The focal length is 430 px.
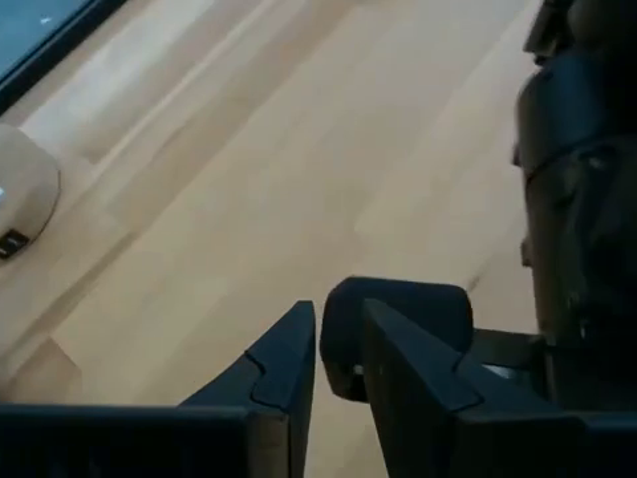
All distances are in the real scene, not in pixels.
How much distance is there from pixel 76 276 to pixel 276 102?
23.2 centimetres

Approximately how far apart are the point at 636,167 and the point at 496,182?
0.730 ft

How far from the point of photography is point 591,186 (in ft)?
0.45

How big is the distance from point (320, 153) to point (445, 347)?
0.30 metres

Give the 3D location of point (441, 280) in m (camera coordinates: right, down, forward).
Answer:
(0.086, 0.030, 0.312)

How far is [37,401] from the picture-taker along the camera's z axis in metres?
0.30

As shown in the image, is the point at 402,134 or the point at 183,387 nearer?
the point at 183,387

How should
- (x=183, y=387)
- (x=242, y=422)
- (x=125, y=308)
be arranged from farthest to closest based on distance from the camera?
(x=125, y=308), (x=183, y=387), (x=242, y=422)

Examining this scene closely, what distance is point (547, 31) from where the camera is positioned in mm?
185

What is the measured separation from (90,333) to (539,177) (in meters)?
0.31

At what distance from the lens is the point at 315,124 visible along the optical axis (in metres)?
0.38

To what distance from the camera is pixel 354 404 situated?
28.1cm

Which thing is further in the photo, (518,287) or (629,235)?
(518,287)

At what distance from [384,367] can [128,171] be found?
1.177ft

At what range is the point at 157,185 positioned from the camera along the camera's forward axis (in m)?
0.37

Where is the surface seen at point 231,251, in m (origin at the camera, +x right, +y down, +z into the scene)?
(-0.069, 0.010, 0.335)

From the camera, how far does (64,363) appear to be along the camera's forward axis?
1.009ft

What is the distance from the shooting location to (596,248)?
0.418 feet

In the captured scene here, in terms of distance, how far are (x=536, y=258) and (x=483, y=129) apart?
0.23 m

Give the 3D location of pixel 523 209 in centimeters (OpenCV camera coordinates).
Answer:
(15.0, -2.2, 32.9)

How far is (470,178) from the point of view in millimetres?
344

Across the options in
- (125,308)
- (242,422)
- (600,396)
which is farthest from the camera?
(125,308)

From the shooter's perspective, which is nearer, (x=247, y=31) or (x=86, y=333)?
(x=86, y=333)
